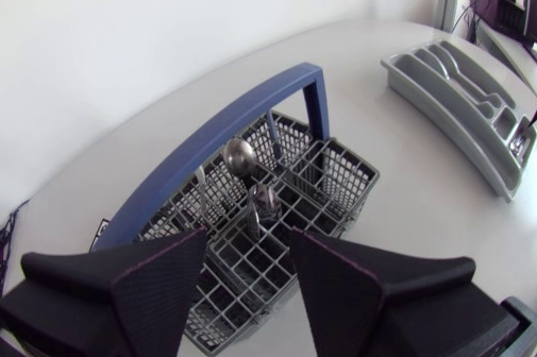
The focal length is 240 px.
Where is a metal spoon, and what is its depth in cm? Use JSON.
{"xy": [239, 158], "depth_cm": 20.7}
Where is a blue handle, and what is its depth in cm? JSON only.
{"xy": [212, 131], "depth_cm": 13.1}
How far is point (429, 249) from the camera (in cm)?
24.4
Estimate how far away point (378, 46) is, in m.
0.50
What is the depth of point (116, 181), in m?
0.44
